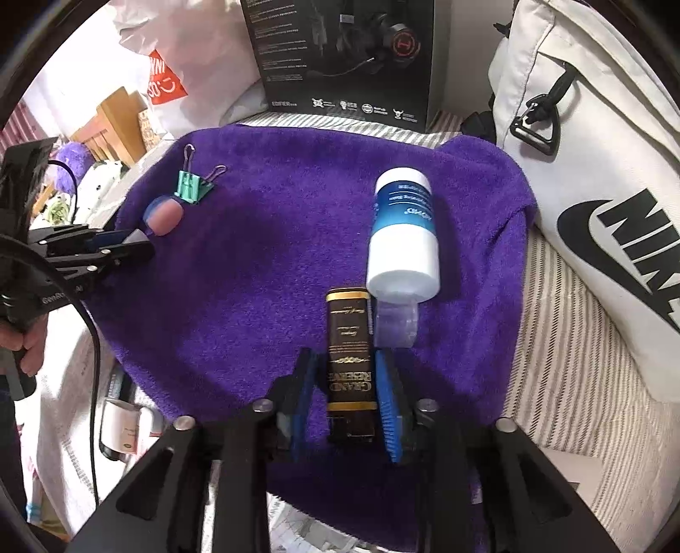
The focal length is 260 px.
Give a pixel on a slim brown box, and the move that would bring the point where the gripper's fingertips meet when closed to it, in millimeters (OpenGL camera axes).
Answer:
[351,353], offset (2, 6, 8)

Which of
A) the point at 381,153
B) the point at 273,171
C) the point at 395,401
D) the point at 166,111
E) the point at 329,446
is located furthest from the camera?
the point at 166,111

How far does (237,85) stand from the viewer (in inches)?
9.41

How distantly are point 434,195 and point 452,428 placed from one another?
0.483 feet

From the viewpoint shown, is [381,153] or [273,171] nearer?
[381,153]

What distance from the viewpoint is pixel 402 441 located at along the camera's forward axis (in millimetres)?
65

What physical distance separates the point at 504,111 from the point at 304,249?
6.97 inches

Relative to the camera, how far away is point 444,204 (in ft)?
0.529

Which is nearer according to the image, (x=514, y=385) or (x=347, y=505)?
(x=347, y=505)

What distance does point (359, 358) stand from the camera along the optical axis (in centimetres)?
12.0

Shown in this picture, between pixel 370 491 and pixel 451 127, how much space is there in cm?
33.3

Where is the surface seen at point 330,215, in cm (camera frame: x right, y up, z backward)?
(-1.0, 5.1, -17.6)

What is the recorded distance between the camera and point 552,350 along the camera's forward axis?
122 millimetres

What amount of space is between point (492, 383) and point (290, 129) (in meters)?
0.223

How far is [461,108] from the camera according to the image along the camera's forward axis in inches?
9.86

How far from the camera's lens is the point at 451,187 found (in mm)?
156

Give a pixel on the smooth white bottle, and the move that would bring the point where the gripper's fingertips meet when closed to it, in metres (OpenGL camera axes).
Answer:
(403, 238), offset (0.026, 0.060, 0.010)

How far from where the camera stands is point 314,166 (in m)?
0.195

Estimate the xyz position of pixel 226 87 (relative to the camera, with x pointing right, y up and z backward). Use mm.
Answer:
(-151, 256, -233)
